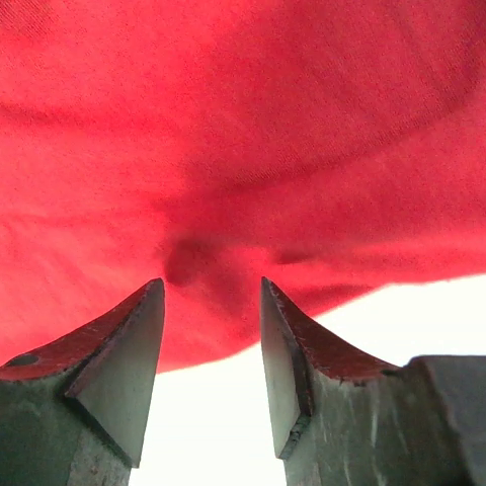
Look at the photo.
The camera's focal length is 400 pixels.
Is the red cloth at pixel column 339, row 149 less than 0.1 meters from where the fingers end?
yep
